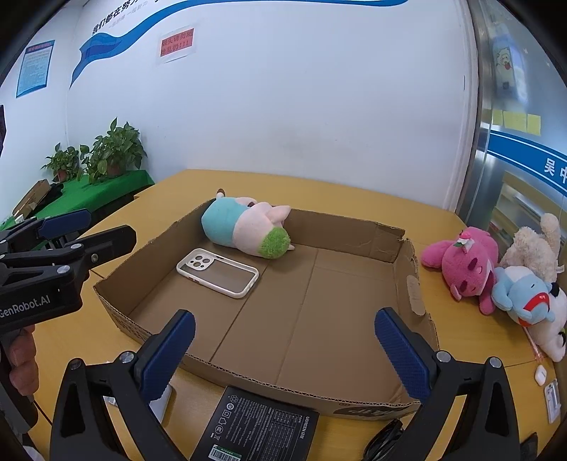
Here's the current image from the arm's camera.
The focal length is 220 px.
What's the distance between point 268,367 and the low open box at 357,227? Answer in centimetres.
31.2 cm
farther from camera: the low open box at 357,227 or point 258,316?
the low open box at 357,227
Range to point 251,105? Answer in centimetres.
78.1 cm
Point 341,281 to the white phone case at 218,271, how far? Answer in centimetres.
22.1 cm
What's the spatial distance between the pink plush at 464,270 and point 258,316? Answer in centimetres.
38.9 cm
